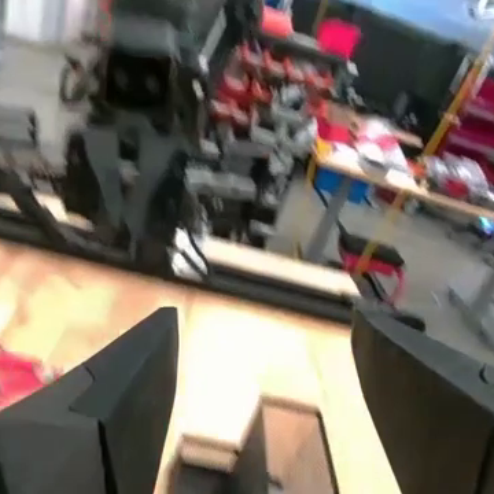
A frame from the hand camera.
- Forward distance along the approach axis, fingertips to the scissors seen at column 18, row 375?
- 256 millimetres
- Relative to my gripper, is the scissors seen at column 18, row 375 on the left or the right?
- left
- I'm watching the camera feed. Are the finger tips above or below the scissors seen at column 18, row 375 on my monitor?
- above
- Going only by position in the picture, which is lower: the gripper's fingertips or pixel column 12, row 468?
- pixel column 12, row 468
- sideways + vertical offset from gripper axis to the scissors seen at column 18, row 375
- left: 204 millimetres, then down: 205 millimetres
